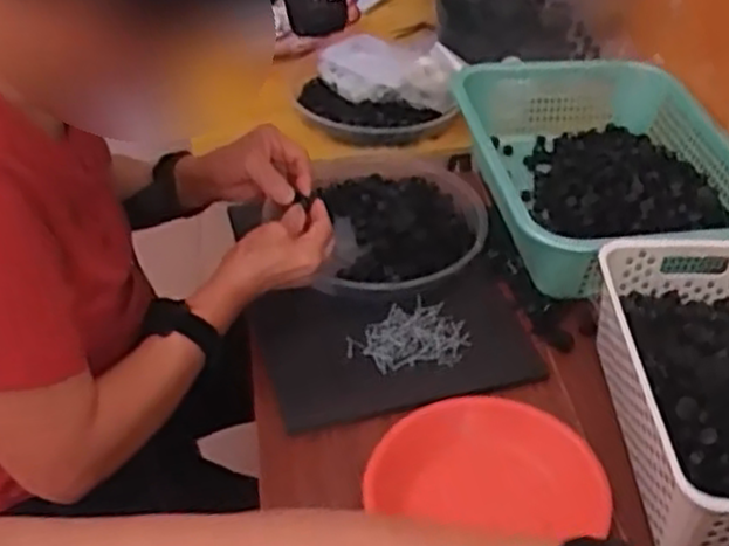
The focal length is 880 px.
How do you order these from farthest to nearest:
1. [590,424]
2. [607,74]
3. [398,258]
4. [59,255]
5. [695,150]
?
[607,74]
[695,150]
[398,258]
[590,424]
[59,255]

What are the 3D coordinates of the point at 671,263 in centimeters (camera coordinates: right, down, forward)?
(30.0, -1.0, 83.6)

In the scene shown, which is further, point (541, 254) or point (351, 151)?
point (351, 151)

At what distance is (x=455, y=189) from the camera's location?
1.05m

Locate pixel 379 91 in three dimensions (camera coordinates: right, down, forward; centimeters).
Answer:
(2.4, -23.7, 118.0)

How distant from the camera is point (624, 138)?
110.6 cm

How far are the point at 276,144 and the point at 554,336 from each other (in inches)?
13.17

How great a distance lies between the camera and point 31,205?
2.182 feet

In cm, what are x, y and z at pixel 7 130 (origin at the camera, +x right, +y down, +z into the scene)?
(-24.6, -9.9, 66.0)

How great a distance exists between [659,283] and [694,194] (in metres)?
0.21

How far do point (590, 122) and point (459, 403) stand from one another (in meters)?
0.57

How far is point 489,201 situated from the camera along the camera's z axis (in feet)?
3.58

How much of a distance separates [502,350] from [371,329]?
0.13 metres

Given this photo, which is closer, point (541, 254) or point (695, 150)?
point (541, 254)

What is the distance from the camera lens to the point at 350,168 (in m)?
1.13

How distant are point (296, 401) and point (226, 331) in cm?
9.2

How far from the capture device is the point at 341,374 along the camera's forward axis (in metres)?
0.82

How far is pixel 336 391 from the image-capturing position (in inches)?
31.54

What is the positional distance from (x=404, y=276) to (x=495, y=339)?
0.11 meters

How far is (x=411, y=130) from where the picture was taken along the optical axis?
1147mm

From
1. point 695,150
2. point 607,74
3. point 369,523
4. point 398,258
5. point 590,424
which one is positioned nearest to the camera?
point 369,523

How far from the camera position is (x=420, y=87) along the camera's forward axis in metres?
1.17

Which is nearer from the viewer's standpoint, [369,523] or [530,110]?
[369,523]
